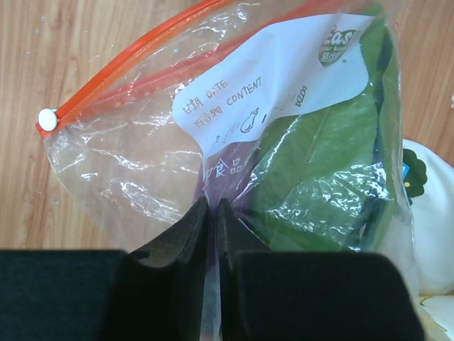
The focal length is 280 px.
The span of the white label along its longest direction is 114 millimeters.
The real width of the white label is roughly 49 millimeters.
Relative to the camera, the white label sits at a depth of 144 millimeters.
